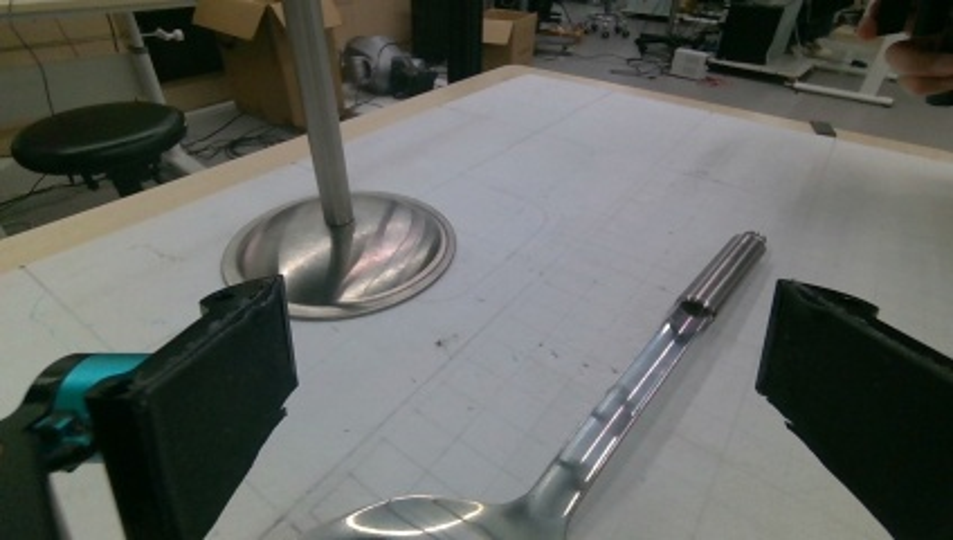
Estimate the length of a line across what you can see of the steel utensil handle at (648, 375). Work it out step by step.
Actual span ≈ 1.7 cm
Endpoints: (631, 363), (660, 384)
Apparent span = √((660 − 631)² + (384 − 363)²) = 36 px
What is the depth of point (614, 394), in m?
0.23
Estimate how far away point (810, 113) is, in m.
2.55
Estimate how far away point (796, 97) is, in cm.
276.7
